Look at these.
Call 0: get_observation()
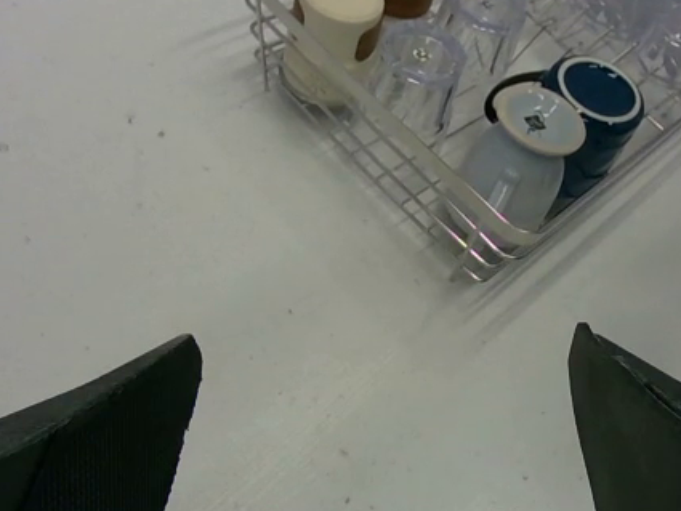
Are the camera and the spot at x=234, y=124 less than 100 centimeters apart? yes
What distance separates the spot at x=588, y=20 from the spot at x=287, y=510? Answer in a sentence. Measured point to point, the spot at x=588, y=20 and the spot at x=287, y=510 are 54.8 centimeters apart.
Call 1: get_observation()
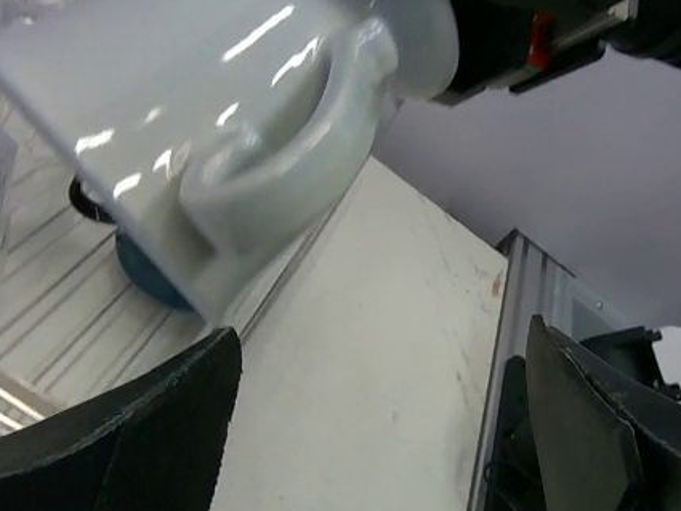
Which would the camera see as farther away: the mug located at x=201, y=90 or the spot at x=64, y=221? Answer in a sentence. For the mug located at x=201, y=90 versus the spot at x=64, y=221, the deeper object is the spot at x=64, y=221.
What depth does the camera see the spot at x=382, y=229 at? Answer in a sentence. The depth of the spot at x=382, y=229 is 60.6 centimeters.
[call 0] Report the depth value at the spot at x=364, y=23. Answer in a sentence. The camera is separated from the spot at x=364, y=23 by 46.2 centimeters.
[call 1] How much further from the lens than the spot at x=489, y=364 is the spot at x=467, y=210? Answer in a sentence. The spot at x=467, y=210 is farther from the camera than the spot at x=489, y=364 by 16.9 centimeters.
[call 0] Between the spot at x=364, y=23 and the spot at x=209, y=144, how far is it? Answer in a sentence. A string stretched from the spot at x=209, y=144 to the spot at x=364, y=23 would measure 15.6 centimeters.
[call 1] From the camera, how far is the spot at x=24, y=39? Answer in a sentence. The camera depth at the spot at x=24, y=39 is 13.1 centimeters.
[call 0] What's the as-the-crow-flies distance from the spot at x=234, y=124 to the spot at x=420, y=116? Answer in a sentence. A straight line from the spot at x=234, y=124 to the spot at x=420, y=116 would be 16.2 centimeters long.
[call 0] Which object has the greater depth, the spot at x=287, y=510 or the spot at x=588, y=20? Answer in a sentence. Given the spot at x=287, y=510 and the spot at x=588, y=20, the farther one from the lens is the spot at x=588, y=20.
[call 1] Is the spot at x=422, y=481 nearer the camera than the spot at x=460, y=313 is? yes
